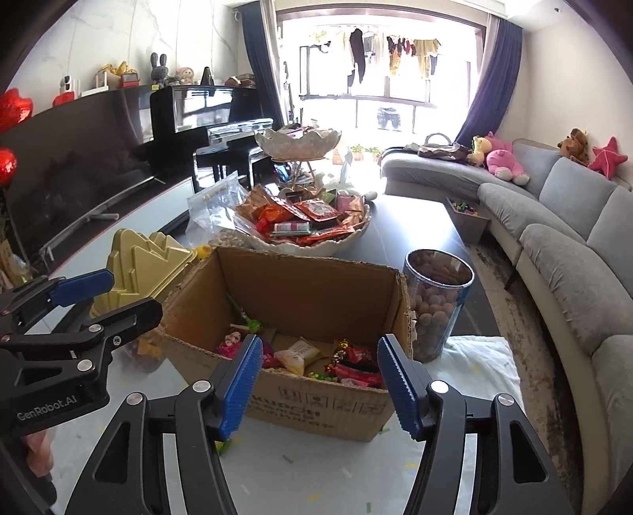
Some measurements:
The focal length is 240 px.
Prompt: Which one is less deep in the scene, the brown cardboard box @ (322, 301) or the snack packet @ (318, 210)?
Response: the brown cardboard box

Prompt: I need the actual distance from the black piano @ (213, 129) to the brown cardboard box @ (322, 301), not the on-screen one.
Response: about 60.8 inches

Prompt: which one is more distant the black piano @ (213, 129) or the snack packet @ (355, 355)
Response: the black piano

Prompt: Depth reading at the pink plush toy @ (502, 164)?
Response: about 58.8 inches

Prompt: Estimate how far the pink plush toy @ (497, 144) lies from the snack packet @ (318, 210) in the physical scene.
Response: about 92.9 inches

